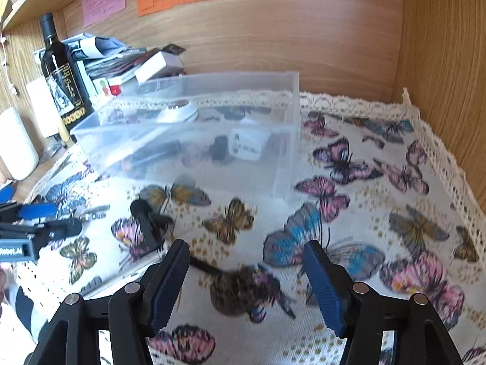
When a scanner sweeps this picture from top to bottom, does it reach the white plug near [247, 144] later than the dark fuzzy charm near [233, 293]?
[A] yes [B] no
B
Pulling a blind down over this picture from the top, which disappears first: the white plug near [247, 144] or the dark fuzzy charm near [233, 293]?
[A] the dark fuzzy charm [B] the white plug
B
